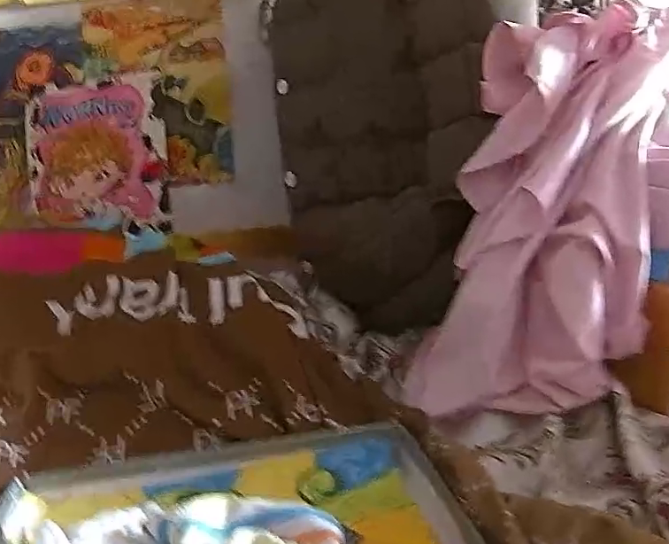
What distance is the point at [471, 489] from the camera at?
17.8 inches
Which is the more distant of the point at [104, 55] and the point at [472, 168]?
the point at [104, 55]
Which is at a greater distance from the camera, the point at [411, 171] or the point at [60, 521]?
the point at [411, 171]
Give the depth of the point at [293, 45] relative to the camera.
36.6 inches
